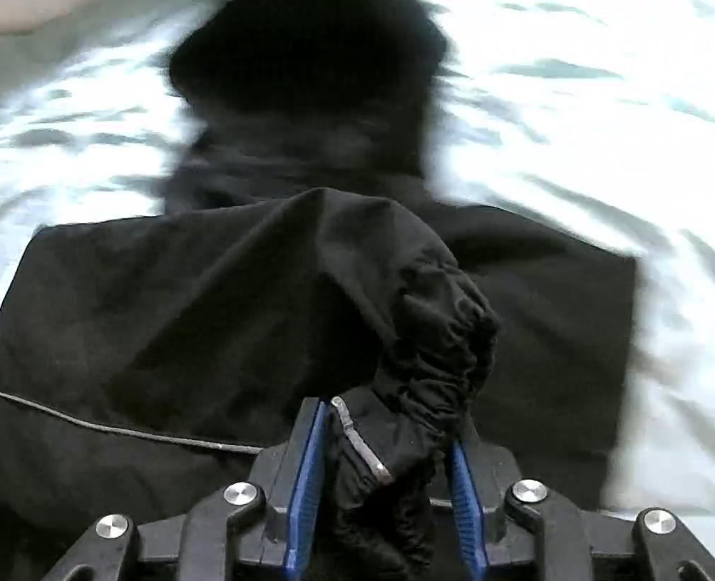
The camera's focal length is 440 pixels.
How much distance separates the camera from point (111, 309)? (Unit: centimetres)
22.7
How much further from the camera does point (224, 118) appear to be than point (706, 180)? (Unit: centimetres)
9.5
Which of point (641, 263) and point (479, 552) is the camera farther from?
point (641, 263)
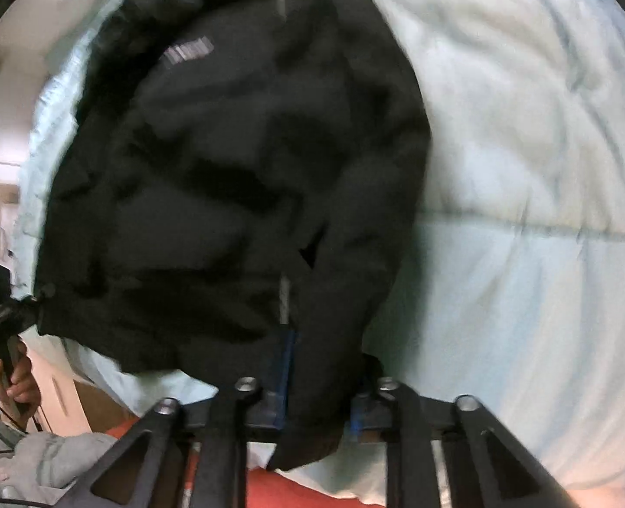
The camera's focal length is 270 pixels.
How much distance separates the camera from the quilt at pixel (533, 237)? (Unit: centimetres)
10.7
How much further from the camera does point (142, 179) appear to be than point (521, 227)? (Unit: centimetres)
7.7
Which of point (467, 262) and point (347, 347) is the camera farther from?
point (467, 262)
